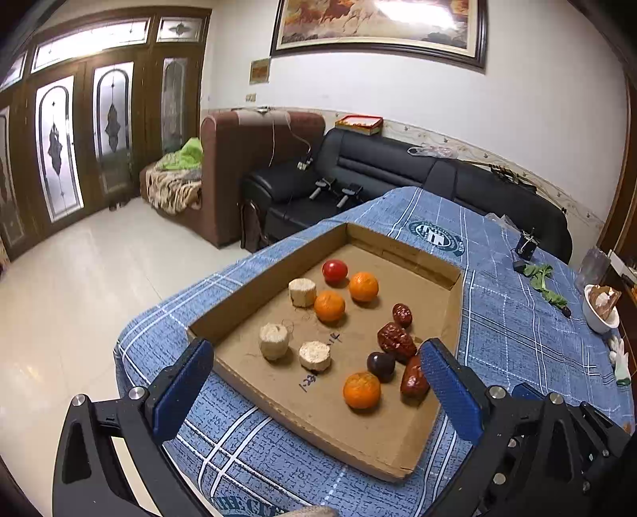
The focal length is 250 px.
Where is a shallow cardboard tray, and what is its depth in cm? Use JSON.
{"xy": [383, 442], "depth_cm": 15.4}
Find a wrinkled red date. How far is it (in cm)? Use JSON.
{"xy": [394, 341], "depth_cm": 22.2}
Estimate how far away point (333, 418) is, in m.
0.17
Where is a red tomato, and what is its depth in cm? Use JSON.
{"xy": [335, 270], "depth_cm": 29.9}
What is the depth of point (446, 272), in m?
0.33
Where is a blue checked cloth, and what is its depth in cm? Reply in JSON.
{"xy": [251, 467], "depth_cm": 12.3}
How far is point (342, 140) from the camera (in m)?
1.54
